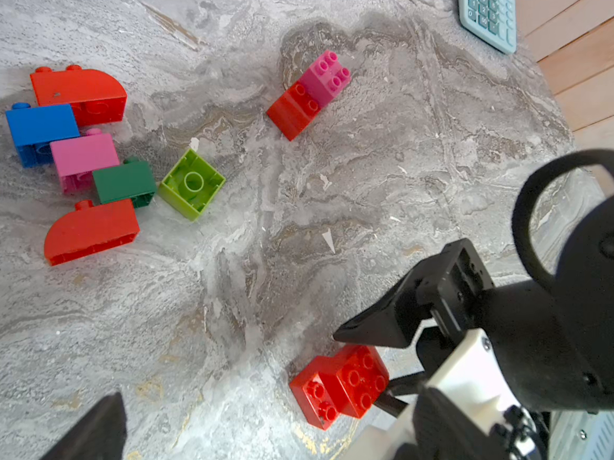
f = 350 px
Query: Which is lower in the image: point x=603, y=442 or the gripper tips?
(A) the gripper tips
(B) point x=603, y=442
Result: B
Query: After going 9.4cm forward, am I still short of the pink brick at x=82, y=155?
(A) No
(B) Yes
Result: B
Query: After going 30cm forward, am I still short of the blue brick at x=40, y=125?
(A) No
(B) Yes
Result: A
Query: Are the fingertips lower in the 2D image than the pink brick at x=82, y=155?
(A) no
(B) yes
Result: B
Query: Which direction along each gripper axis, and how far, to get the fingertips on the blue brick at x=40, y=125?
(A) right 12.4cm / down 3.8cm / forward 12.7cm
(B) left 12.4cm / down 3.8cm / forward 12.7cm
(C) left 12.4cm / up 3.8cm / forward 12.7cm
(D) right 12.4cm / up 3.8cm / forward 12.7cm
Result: C
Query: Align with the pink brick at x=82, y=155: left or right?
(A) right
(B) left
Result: B
